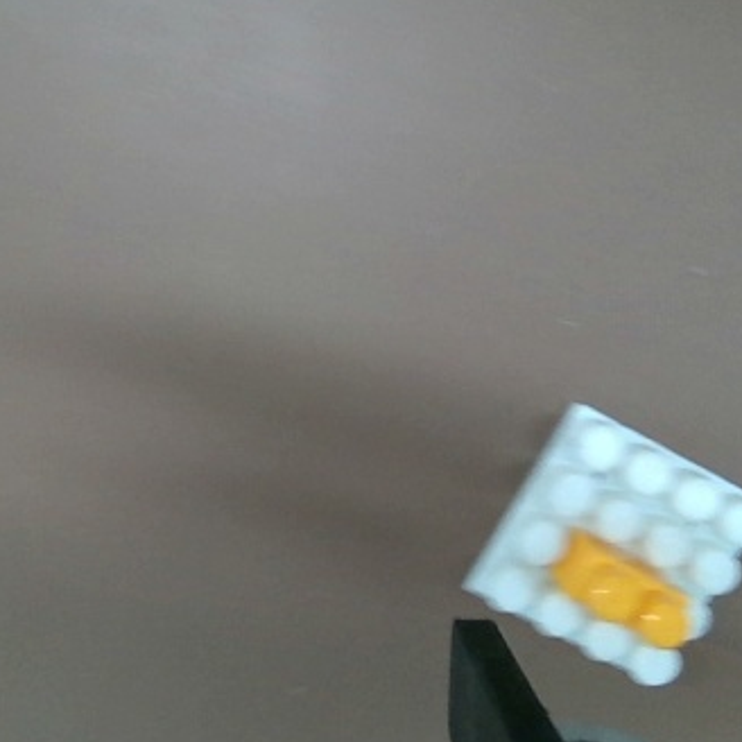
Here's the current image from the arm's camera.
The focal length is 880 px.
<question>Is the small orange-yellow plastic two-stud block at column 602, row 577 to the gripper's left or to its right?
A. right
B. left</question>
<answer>A</answer>
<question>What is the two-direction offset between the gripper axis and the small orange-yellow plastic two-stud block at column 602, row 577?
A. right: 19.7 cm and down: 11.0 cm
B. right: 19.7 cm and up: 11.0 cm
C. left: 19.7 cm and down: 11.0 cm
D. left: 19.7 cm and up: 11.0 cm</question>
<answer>A</answer>
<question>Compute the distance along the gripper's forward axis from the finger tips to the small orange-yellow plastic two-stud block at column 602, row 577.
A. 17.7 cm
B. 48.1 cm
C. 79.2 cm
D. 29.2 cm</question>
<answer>D</answer>
